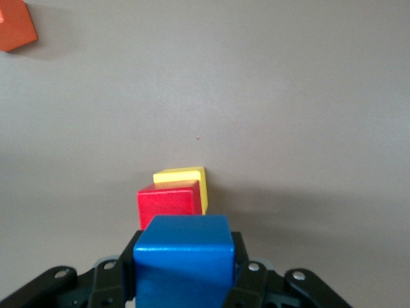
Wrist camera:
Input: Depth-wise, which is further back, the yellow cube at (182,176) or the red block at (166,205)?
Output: It's the yellow cube.
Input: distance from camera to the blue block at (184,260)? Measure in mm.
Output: 128 mm or so.
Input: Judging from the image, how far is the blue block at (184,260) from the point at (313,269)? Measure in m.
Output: About 0.235 m apart.
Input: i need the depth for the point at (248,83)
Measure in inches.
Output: That's 11.5 in.
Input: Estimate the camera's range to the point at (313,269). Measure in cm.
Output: 29.7 cm, roughly.
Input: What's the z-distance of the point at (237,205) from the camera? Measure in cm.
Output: The depth is 30.1 cm.
